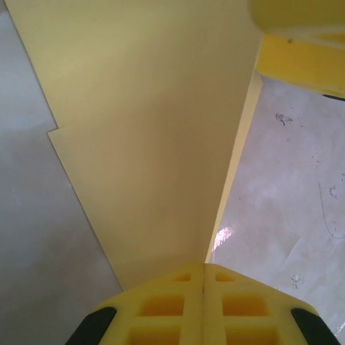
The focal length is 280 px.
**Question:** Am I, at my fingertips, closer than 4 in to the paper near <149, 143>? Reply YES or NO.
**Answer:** YES

